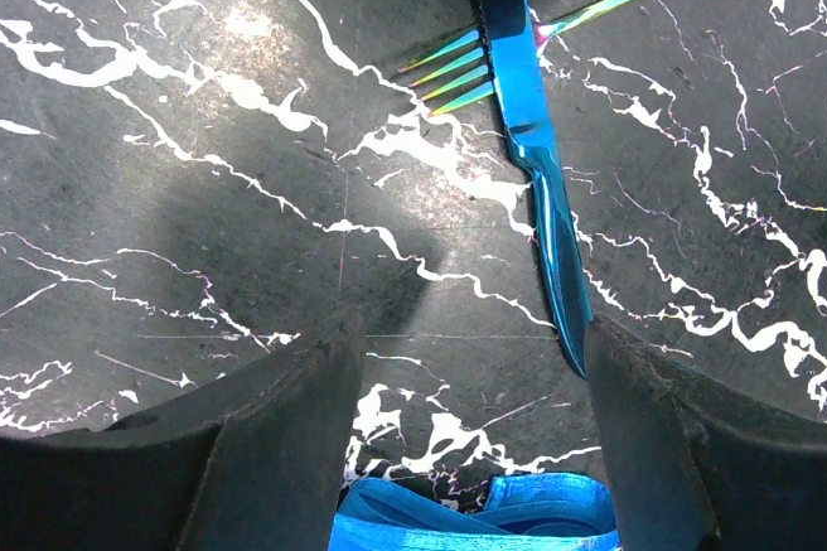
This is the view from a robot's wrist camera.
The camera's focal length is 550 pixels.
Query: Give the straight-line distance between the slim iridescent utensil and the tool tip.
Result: Approx. 102 mm
